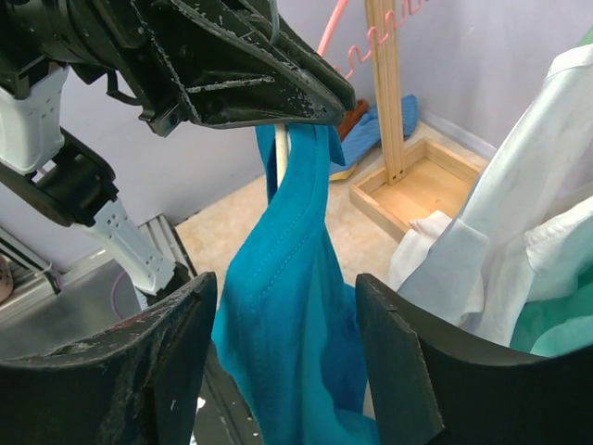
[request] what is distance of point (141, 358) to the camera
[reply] 71 millimetres
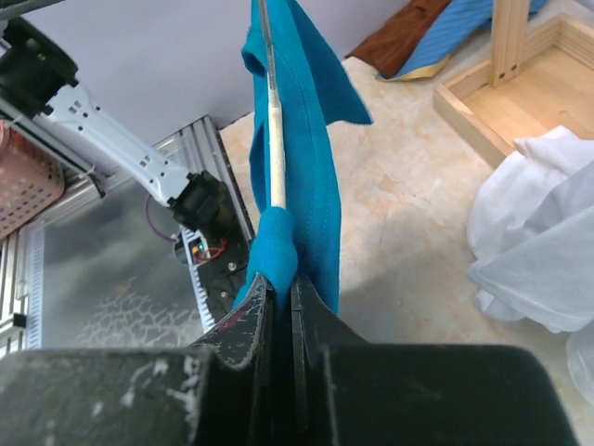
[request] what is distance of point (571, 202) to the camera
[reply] 249 millimetres
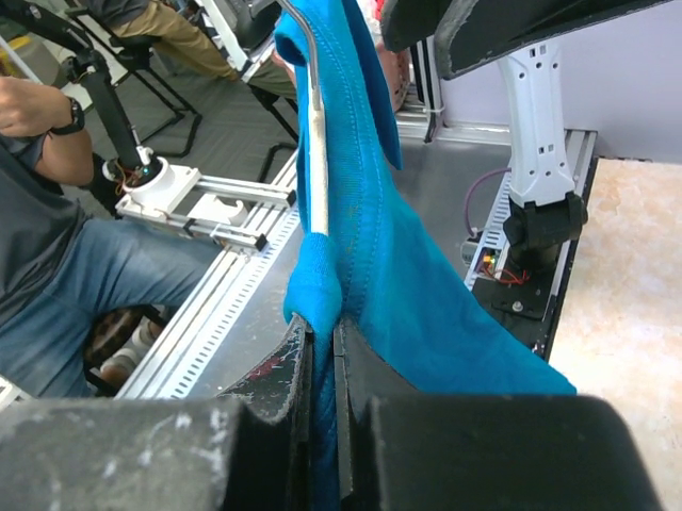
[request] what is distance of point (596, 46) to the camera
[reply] 646 millimetres
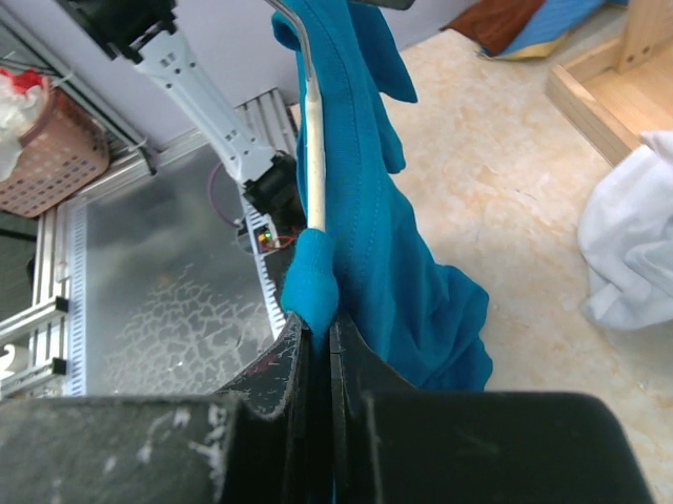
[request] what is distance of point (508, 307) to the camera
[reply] 530 millimetres
